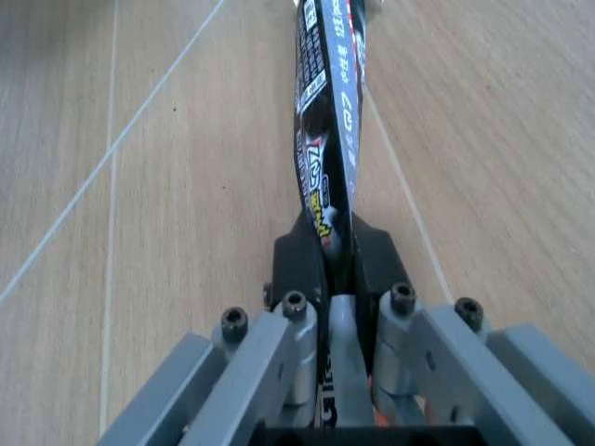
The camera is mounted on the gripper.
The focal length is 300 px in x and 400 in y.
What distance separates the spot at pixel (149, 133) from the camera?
roughly 18.9 centimeters
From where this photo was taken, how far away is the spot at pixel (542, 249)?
roughly 13.4 centimeters
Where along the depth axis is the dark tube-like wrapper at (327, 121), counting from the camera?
roughly 12.0 centimeters
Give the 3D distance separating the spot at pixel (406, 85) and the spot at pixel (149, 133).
roughly 16.0 centimeters
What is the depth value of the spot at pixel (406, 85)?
roughly 17.6 centimeters
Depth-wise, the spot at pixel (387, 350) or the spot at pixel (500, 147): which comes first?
the spot at pixel (387, 350)
